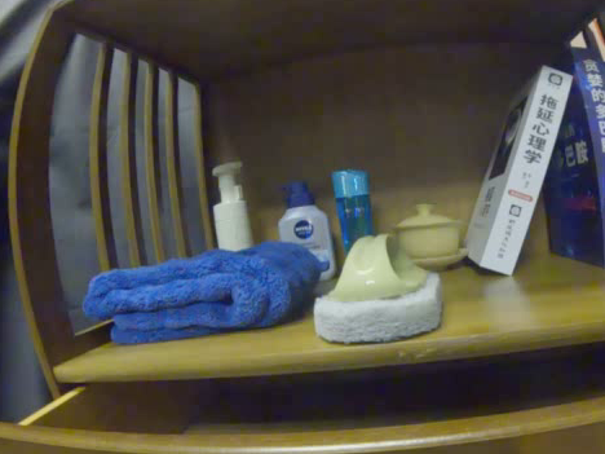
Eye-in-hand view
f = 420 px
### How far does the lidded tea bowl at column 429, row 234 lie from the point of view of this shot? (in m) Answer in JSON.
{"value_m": 0.440}

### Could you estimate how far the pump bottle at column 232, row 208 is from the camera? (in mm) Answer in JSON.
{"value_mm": 548}

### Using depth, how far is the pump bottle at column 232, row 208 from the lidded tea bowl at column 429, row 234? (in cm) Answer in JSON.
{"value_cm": 25.3}

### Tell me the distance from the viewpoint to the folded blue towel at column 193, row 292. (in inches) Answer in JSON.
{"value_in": 11.7}

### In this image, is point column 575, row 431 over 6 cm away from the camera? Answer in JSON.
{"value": true}

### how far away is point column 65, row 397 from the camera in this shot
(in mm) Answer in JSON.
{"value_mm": 265}

